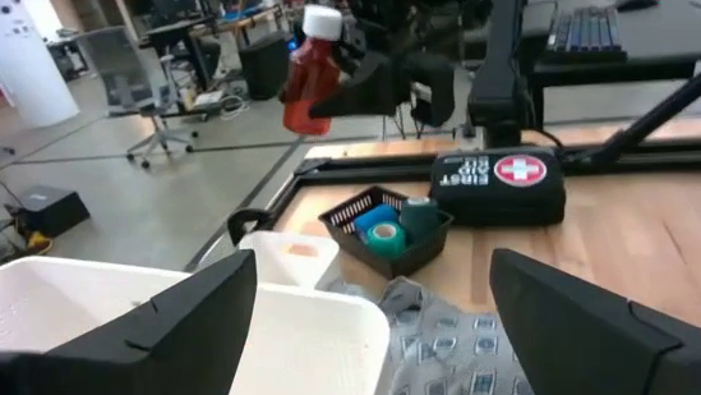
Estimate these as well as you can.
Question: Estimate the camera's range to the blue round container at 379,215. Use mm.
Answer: 566 millimetres

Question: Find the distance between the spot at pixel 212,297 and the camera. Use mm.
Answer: 77 millimetres

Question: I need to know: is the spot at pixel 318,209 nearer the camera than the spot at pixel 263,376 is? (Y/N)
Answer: N

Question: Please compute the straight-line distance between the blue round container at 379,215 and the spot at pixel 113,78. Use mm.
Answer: 3562 millimetres

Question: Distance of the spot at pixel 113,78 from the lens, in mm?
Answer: 3329 millimetres

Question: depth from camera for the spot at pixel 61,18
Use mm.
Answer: 4955 millimetres

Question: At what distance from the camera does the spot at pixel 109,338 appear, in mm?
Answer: 60 millimetres

